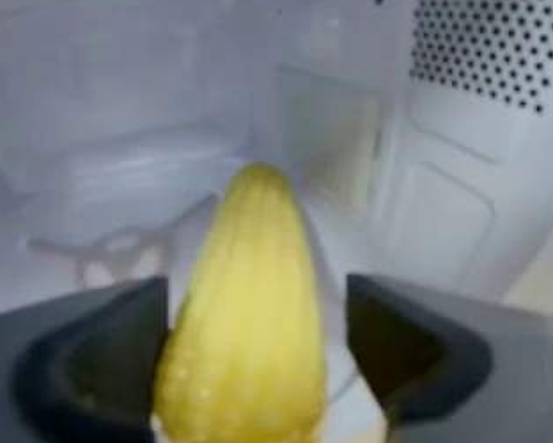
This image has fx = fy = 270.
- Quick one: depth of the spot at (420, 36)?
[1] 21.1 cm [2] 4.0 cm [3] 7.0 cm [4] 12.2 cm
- [3] 7.0 cm
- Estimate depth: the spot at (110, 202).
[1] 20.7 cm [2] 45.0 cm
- [1] 20.7 cm
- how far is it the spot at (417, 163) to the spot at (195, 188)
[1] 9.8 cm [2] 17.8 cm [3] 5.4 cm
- [2] 17.8 cm
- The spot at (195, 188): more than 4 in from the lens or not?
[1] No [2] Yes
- [2] Yes
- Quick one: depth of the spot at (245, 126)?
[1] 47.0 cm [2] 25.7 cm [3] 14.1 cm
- [2] 25.7 cm
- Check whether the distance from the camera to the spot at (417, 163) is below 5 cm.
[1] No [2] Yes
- [1] No
